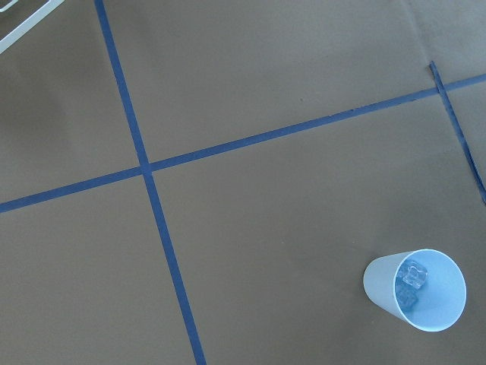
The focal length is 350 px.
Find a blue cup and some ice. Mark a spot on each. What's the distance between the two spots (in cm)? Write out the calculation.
Blue cup: pixel (380, 285), depth: about 36.3 cm
Ice: pixel (416, 274), depth: about 38.7 cm
Difference in the image plane: about 4.9 cm
Depth difference = 38.7 - 36.3 = 2.4 cm
Distance = sqrt(difference in the image plane^2 + depth difference^2) = sqrt(4.9^2 + 2.4^2) = 5.5 cm
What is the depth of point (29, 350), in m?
0.351
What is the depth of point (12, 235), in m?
0.367
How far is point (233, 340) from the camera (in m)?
0.382
